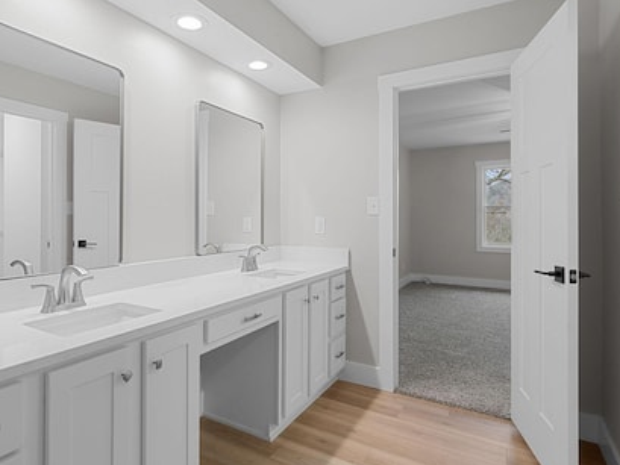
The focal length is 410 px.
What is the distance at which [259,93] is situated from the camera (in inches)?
114

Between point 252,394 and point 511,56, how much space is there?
2381 millimetres

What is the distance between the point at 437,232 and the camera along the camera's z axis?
24.4ft

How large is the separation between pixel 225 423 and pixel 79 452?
1.29 meters

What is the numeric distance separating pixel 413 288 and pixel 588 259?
15.2 ft

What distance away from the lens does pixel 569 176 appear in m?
1.74

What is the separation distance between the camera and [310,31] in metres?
2.73

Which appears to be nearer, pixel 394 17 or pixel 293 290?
pixel 293 290

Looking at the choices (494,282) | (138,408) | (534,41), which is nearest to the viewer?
(138,408)

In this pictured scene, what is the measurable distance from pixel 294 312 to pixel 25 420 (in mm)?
1406

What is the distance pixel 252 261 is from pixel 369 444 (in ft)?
3.86

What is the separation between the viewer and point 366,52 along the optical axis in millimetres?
2848

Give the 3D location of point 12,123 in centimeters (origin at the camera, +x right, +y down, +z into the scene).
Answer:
(-109, -40, 138)

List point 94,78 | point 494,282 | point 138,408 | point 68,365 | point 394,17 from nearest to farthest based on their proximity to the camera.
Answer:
point 68,365, point 138,408, point 94,78, point 394,17, point 494,282

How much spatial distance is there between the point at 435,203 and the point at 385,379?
510 cm

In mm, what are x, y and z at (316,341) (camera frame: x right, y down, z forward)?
(19, 637, 2467)

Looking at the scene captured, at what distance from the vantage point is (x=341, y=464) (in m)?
1.98

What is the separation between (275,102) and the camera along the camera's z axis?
10.1 ft

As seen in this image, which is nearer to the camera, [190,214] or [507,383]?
[190,214]

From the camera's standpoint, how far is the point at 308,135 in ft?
10.0

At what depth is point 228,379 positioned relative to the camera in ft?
7.41

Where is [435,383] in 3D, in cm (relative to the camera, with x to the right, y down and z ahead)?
(82, 102, 294)

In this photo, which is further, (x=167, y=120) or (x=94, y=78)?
(x=167, y=120)
